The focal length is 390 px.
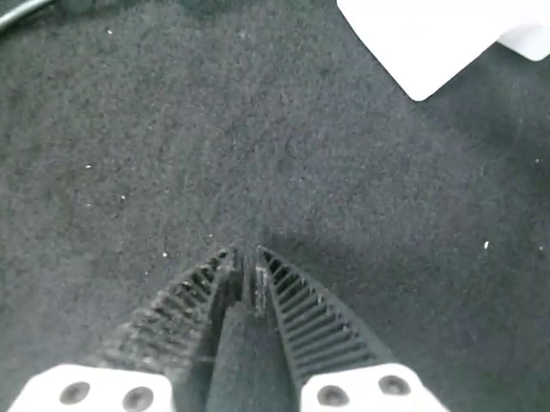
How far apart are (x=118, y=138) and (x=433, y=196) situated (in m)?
0.11

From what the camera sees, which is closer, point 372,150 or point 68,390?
point 68,390

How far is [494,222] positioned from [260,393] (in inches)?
3.91

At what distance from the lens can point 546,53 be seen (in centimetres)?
14.0

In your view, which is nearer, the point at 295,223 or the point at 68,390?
the point at 68,390

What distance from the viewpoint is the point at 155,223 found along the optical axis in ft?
0.44

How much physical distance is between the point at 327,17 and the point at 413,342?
0.390ft

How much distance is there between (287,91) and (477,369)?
11.4 centimetres

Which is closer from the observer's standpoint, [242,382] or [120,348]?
[120,348]

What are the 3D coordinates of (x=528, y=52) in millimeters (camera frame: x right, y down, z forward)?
(93, -53, 141)

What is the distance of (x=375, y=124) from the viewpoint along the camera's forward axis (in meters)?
0.14

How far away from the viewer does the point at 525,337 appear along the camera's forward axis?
0.13m

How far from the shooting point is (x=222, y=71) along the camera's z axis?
142 millimetres

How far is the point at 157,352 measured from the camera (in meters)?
0.09

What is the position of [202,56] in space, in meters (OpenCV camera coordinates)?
(-0.025, -0.053, 0.143)

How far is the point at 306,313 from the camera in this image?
0.10 metres

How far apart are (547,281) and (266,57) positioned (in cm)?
12.7

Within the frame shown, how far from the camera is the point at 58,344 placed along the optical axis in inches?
5.21

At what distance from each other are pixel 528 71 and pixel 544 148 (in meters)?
0.03

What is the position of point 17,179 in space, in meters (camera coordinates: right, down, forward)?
(-0.088, -0.007, 0.137)

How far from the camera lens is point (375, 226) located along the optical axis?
0.442ft
